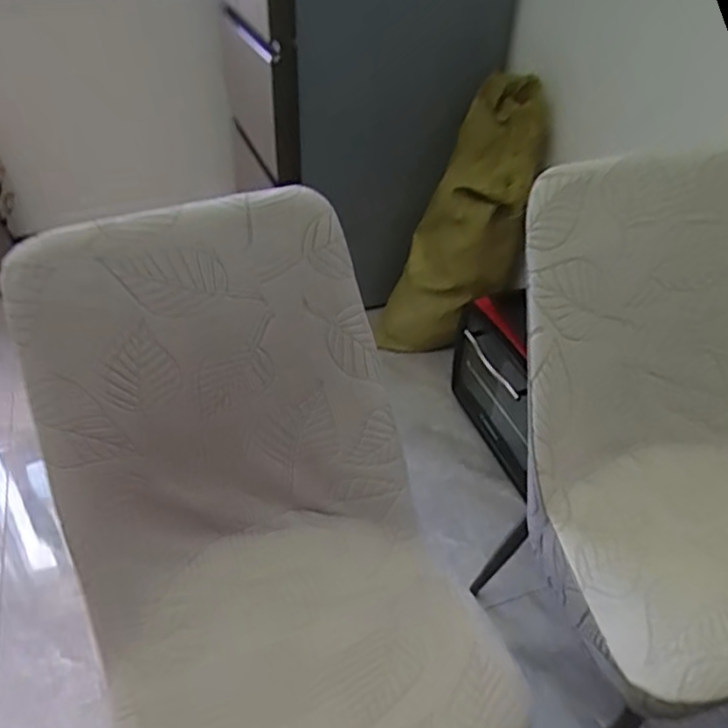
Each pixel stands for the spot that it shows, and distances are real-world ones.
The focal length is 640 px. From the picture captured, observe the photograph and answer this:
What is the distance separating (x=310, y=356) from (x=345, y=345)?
1.83 inches

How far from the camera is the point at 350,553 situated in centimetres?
84.7

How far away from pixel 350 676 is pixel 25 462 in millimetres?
1728

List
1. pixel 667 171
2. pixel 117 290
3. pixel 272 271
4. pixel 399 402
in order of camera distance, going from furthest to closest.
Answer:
pixel 399 402 → pixel 667 171 → pixel 272 271 → pixel 117 290

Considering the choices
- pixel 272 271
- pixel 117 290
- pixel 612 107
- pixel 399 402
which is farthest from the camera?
pixel 399 402

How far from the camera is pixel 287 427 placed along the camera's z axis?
0.805 metres

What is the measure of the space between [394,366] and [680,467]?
36.25 inches

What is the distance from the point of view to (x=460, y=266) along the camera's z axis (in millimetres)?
1708

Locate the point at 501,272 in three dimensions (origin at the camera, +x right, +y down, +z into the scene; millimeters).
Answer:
(371, -248, 1738)

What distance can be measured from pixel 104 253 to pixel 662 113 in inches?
51.11

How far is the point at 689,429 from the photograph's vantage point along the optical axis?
90.6 cm

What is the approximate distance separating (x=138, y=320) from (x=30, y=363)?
0.375ft

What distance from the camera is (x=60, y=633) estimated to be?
1192 mm

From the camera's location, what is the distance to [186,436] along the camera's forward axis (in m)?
0.754

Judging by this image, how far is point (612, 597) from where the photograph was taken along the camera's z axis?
0.845 meters

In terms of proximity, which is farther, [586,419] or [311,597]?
[586,419]

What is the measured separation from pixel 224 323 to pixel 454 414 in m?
1.011

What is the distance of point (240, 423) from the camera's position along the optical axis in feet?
2.561

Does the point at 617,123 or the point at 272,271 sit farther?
the point at 617,123

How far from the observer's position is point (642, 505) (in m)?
0.881

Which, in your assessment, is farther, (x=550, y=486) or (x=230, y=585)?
(x=550, y=486)

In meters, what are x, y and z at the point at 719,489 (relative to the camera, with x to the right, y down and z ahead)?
(0.488, 0.173, 0.883)

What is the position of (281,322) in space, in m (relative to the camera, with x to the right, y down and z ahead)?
(-0.099, -0.049, 0.771)
